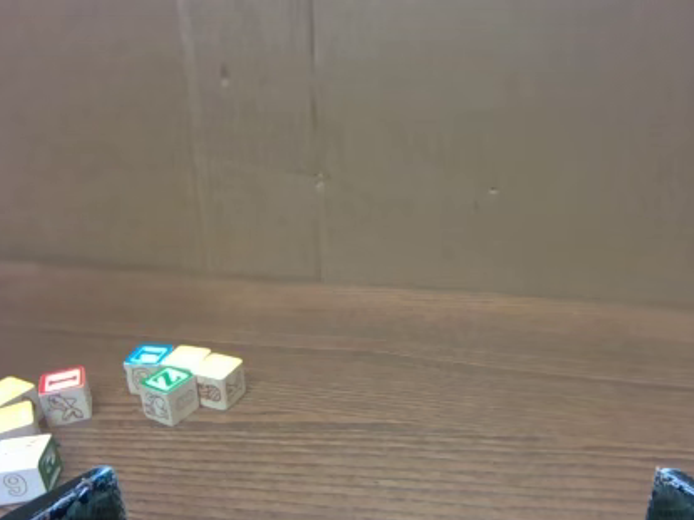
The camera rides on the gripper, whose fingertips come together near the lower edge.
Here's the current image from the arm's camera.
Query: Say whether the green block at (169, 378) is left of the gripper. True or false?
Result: True
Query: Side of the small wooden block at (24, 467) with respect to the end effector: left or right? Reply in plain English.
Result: To bring the tool in line with the small wooden block at (24, 467), nudge it left.
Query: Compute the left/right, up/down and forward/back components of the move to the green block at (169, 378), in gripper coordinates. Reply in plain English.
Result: The hand-frame displacement from the fingertips to the green block at (169, 378) is 16.1 cm left, 15.2 cm down and 27.2 cm forward.
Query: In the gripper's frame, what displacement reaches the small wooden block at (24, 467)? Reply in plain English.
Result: The TCP reaches the small wooden block at (24, 467) after a tool-frame translation of 21.7 cm left, 15.6 cm down and 17.9 cm forward.
